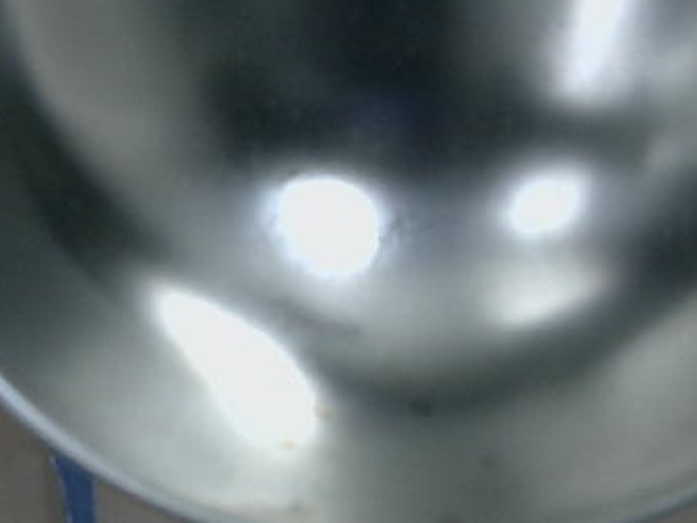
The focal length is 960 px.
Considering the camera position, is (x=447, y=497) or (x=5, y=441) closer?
(x=447, y=497)

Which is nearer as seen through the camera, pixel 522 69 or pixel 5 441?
pixel 522 69

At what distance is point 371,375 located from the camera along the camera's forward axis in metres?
0.110

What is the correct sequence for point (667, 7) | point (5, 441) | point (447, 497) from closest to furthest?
point (447, 497) < point (667, 7) < point (5, 441)

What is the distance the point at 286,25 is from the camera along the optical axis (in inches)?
4.66

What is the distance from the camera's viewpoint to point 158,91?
113 mm

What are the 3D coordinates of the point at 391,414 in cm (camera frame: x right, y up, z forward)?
(0.5, -1.7, 10.6)

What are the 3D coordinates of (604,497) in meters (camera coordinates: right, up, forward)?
(0.025, -0.023, 0.095)

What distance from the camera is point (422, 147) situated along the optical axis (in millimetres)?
121

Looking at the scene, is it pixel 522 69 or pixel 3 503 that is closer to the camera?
pixel 522 69

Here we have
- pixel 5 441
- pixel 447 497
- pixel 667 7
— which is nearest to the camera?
pixel 447 497

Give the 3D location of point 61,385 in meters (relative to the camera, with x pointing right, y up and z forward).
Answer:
(-0.029, -0.012, 0.093)

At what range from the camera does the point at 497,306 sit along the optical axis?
0.116 metres

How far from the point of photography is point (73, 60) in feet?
0.356

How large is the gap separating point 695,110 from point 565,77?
1.5 centimetres

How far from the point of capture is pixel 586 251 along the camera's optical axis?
116 mm

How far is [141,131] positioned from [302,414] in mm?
38

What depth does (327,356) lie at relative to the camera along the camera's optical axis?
0.110m

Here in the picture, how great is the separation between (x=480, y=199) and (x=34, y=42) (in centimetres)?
5.6

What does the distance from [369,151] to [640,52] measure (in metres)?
0.034

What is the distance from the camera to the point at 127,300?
0.105 metres

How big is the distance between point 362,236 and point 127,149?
0.030 meters

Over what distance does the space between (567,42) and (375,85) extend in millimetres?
24
